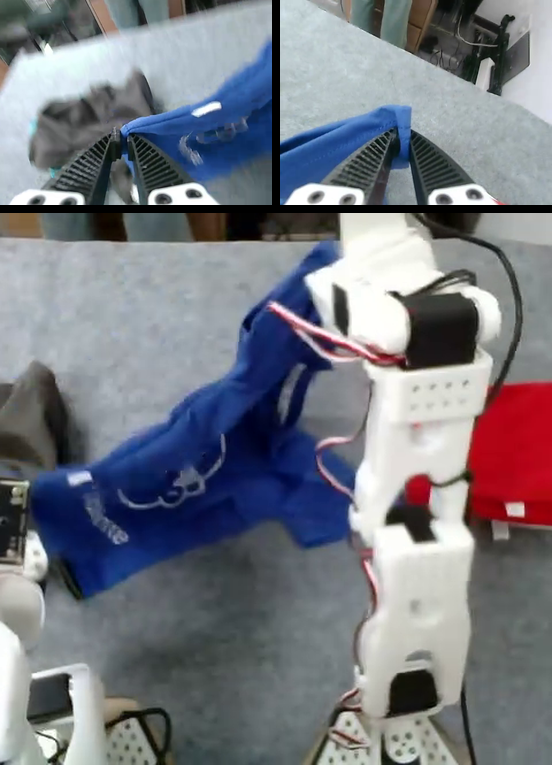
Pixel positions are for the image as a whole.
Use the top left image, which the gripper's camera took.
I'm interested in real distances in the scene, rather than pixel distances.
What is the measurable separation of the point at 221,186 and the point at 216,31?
1.007 feet

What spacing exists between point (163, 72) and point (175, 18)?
3.536ft

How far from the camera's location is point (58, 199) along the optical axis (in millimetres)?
70

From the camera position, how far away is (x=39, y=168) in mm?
301

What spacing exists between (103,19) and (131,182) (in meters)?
1.35

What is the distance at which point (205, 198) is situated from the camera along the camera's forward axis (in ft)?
0.23

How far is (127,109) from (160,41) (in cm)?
21.5

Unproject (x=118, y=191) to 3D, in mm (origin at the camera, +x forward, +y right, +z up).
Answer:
(267, -18, -124)

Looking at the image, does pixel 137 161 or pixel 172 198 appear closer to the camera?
pixel 172 198

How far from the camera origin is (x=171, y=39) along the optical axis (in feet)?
1.44

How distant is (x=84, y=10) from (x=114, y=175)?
2.23 meters

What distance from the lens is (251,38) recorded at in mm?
375

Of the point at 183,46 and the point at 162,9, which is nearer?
the point at 183,46

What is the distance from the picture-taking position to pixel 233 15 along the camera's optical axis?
16.65 inches

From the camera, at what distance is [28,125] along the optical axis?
428mm

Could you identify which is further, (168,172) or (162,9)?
(162,9)

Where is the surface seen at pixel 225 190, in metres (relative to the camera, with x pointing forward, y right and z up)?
(0.254, 0.123, -0.117)

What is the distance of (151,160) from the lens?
10.3 cm

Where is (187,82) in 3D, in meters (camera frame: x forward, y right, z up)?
(0.363, 0.106, 0.035)

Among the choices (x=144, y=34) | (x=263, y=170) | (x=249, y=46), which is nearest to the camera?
(x=263, y=170)

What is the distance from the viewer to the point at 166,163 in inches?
3.85

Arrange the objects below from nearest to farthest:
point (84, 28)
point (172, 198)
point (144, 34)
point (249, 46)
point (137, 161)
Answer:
point (172, 198), point (137, 161), point (249, 46), point (144, 34), point (84, 28)

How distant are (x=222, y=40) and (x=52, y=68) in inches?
16.27
